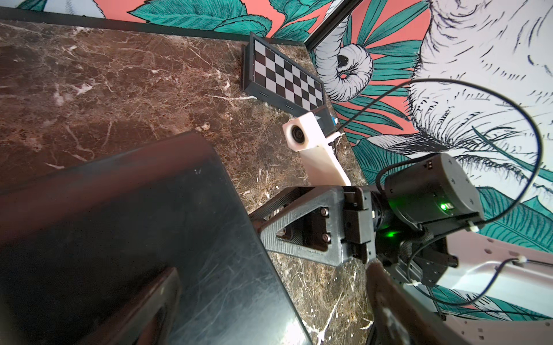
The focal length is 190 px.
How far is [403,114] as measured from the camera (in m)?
0.592

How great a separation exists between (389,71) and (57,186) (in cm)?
72.5

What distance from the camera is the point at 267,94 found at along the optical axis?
0.424 m

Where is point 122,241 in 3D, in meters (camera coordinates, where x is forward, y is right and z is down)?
(0.091, -0.070, 0.033)

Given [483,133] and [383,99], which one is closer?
[483,133]

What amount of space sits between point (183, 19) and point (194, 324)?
0.472 m

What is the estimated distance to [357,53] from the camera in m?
0.622

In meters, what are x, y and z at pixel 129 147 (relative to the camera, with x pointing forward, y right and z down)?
(0.264, -0.193, -0.026)

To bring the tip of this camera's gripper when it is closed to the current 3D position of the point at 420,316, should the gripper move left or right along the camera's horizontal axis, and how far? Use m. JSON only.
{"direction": "right", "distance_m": 0.048}

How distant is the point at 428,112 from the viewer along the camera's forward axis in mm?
550

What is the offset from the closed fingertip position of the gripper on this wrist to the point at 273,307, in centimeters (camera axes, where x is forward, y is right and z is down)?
(3.4, 0.1, 3.7)

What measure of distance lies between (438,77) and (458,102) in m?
0.079

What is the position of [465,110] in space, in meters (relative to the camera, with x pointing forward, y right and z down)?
(0.499, 0.500, -0.138)

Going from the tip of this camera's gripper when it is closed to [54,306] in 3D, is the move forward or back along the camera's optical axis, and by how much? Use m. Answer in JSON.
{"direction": "back", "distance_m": 0.021}

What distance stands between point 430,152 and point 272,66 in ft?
1.707

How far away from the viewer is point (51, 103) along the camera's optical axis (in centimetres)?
22.9

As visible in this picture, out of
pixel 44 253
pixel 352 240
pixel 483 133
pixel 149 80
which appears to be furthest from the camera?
pixel 483 133

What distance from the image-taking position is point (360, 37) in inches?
23.74

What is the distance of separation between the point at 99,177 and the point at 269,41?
0.584 metres

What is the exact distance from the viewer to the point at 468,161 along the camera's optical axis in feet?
1.726

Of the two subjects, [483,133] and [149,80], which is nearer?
[149,80]

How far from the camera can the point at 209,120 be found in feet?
1.152

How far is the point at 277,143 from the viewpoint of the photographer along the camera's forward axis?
0.438 m

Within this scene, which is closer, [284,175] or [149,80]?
[149,80]

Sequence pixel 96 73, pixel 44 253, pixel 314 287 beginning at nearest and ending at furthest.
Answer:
pixel 44 253, pixel 96 73, pixel 314 287

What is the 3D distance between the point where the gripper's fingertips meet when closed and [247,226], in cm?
4.3

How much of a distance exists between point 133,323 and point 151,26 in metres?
0.438
